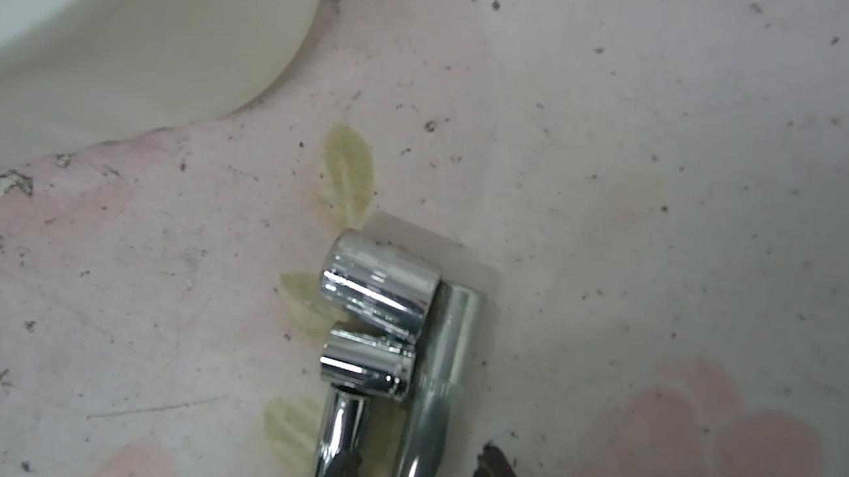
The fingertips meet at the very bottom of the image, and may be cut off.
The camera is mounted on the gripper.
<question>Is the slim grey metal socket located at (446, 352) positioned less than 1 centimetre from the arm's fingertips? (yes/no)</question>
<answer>no</answer>
